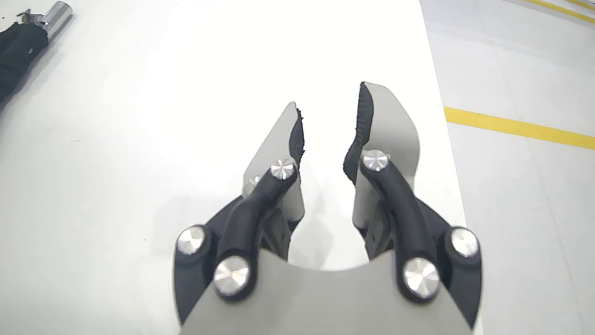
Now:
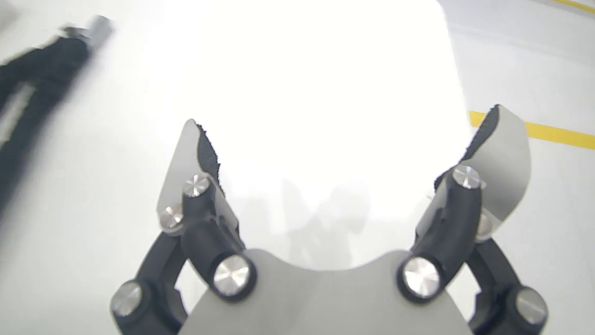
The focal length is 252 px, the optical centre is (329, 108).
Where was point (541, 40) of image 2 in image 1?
[517, 40]
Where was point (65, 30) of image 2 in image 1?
[21, 15]
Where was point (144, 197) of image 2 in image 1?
[101, 190]
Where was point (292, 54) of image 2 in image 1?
[265, 43]
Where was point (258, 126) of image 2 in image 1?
[227, 116]
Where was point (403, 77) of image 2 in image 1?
[378, 68]
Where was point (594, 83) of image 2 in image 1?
[568, 81]
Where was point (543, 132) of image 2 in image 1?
[519, 128]
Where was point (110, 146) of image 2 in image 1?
[66, 137]
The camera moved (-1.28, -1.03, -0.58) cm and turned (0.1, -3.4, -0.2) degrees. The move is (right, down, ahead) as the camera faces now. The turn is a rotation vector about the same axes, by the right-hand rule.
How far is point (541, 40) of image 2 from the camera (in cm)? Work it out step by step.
In image 1: (517, 40)
Lens distortion: too large to triangulate
Depth by eye: about 164.3 cm
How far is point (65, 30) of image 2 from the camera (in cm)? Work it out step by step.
In image 1: (21, 15)
Lens distortion: too large to triangulate
Depth by eye: about 25.8 cm
